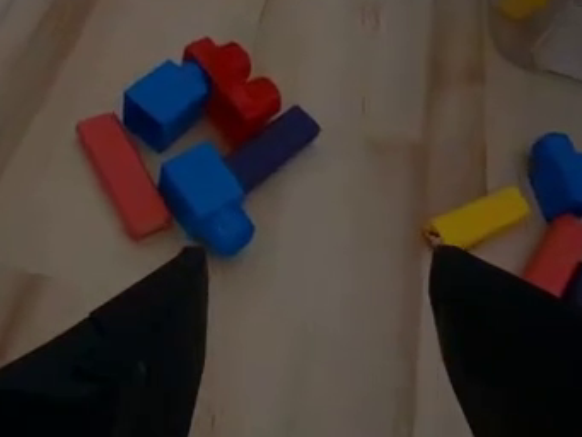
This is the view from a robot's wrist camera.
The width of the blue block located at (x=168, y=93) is 2.2 inches.
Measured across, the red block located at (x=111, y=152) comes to 1.0 inches.
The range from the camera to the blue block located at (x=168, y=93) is 12.6 inches.
